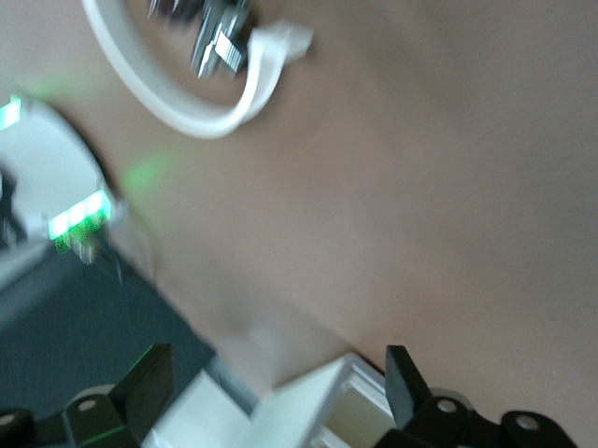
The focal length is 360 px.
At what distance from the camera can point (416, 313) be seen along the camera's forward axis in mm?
307

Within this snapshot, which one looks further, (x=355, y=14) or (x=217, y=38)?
(x=217, y=38)

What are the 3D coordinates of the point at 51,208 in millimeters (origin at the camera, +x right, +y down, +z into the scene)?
(-313, -24, 449)

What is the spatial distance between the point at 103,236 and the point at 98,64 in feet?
1.11

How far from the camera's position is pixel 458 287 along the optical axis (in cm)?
26.1

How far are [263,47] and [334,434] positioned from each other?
35.0cm

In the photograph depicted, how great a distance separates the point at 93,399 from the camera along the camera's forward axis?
0.352ft

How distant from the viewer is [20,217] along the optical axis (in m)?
0.43

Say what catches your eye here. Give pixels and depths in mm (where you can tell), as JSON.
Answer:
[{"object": "white ring", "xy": [187, 103]}, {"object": "cabinet", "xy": [308, 401], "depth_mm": 400}]

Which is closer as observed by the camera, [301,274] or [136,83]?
[136,83]

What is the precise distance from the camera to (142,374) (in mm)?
125

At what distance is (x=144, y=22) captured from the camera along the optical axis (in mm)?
270

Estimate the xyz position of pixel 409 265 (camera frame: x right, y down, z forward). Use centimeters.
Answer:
(8.2, 2.9, 27.5)

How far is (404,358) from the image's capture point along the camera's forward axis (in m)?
0.13

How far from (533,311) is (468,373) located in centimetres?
11.1

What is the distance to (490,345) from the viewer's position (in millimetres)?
282

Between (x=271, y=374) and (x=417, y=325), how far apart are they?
0.40 meters

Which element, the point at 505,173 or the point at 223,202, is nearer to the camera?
the point at 505,173
